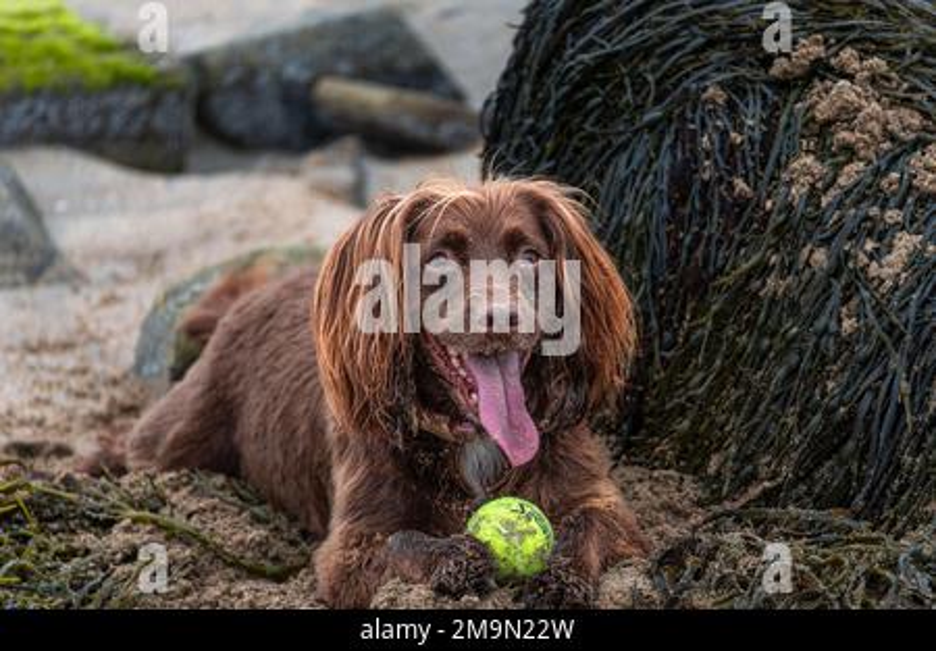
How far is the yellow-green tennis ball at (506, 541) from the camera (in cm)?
453.9
